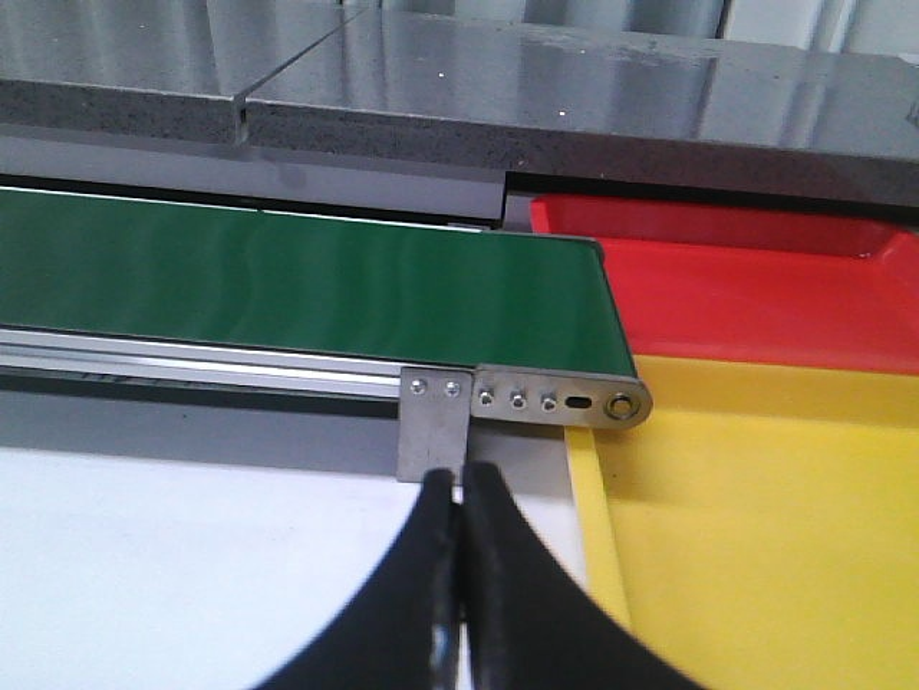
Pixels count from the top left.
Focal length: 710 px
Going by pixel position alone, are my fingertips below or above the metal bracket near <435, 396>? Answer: Below
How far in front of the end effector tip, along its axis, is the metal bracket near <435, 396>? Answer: 19.4 cm
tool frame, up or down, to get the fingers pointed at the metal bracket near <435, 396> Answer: Down
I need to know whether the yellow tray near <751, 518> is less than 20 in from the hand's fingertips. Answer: Yes
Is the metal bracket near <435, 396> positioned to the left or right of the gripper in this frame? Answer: Left
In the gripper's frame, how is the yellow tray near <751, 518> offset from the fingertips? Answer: 13.8 cm right, 13.5 cm down, 19.2 cm forward
